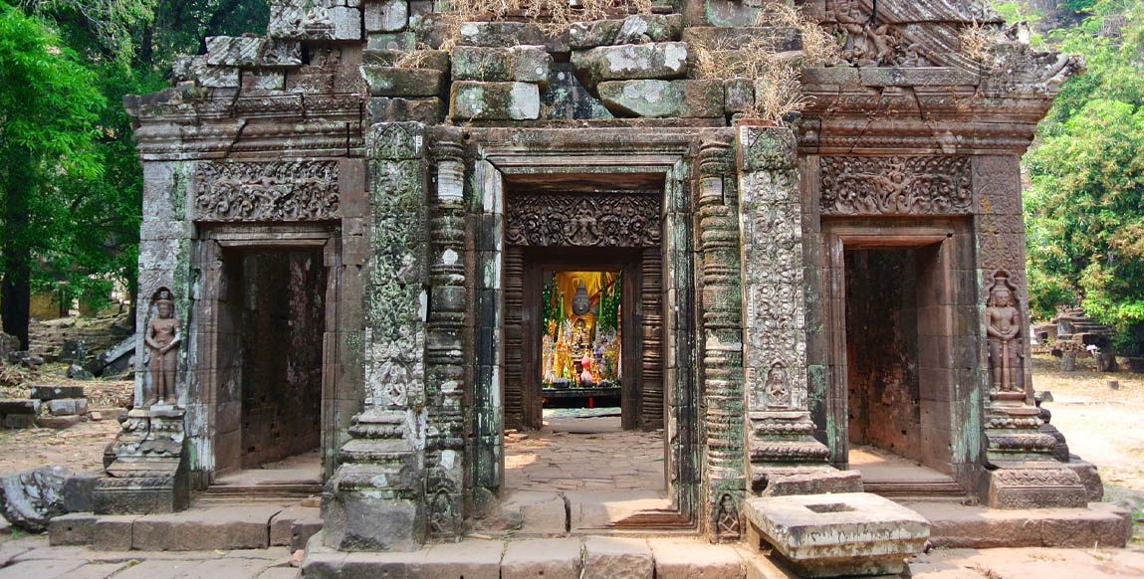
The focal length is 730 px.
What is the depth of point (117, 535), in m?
5.812
